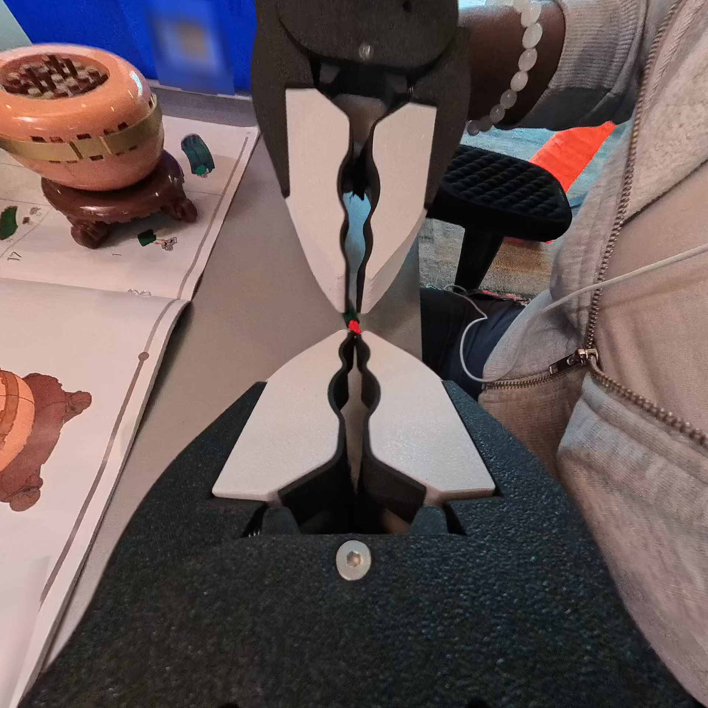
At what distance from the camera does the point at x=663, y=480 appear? Around 11.4 cm.
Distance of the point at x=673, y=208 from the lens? Depth: 13.2 cm.
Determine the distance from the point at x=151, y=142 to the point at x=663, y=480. Around 29.1 cm, point to point.
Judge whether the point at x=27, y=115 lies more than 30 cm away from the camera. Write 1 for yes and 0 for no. 0
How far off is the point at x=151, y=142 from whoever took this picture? 16.6 cm.
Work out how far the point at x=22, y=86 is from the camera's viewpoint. Roughly 14.3 cm.
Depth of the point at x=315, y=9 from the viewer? Close to 11.5 cm.
